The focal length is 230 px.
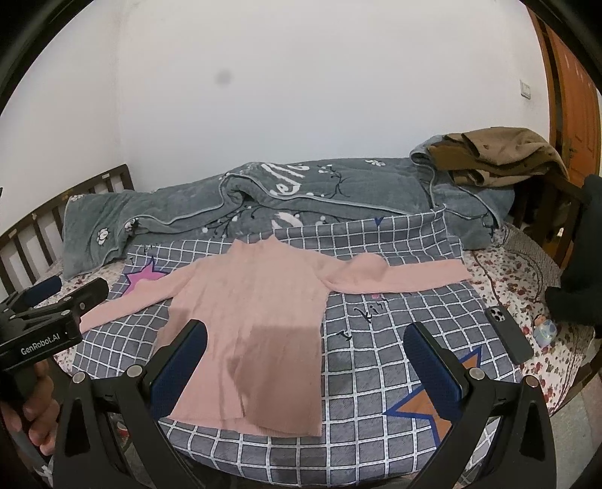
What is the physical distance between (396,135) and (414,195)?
15.82 inches

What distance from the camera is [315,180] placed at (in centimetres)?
73.4

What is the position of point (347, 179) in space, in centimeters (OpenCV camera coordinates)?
(13.7, -25.1, 71.7)

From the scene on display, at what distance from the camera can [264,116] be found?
0.859m

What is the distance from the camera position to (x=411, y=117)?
0.794m

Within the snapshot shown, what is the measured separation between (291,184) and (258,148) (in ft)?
1.145

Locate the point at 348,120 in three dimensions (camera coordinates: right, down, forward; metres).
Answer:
(0.179, -0.568, 0.835)

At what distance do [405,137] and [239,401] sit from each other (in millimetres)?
1057

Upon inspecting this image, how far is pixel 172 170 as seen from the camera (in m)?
1.009

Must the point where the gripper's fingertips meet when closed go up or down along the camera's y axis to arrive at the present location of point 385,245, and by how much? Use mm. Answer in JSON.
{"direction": "up", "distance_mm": 66}

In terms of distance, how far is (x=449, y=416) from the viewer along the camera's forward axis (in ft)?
0.177

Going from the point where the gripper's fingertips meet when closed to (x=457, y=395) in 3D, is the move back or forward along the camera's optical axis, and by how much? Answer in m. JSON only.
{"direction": "back", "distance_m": 0.075}

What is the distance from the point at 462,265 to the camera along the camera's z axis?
1.666 ft

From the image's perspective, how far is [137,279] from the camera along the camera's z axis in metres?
0.553

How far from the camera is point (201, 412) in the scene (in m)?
0.274

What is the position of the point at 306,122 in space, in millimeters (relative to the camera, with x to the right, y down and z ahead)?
(2, -561, 860)

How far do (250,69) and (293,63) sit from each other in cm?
19.1

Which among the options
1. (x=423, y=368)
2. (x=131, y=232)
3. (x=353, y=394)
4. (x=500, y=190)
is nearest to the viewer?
(x=423, y=368)

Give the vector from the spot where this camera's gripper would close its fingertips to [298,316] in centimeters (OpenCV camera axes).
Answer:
(-1.4, 7.4, 29.2)

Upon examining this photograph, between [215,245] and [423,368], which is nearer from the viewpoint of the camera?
[423,368]

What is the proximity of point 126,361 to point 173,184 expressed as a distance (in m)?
0.994

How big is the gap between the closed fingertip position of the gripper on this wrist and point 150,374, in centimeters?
8.9

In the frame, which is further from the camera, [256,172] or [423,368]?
[256,172]

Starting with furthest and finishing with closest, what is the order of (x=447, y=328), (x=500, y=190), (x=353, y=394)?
(x=500, y=190) > (x=447, y=328) > (x=353, y=394)

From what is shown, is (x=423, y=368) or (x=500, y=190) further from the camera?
(x=500, y=190)

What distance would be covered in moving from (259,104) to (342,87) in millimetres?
356

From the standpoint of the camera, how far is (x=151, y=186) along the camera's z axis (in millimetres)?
1059
